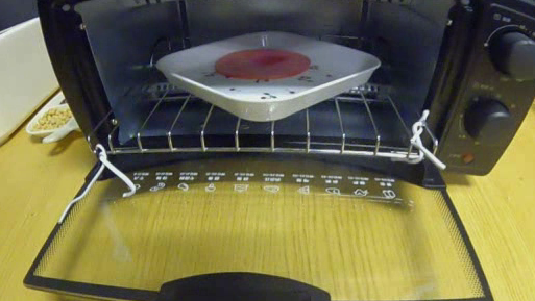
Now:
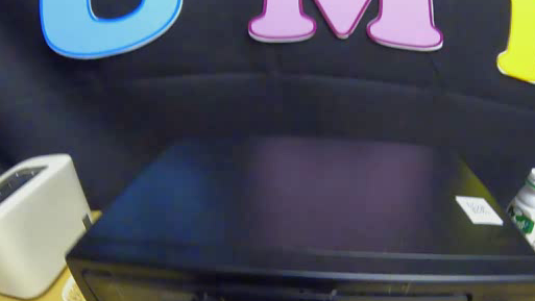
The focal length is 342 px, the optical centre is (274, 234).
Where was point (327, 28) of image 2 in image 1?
out of view
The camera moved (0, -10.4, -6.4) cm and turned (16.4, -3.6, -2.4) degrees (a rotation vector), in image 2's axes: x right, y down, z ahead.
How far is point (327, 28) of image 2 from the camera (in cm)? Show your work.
Same point in image 1: out of view, so can't triangulate
Depth ≈ 53.2 cm
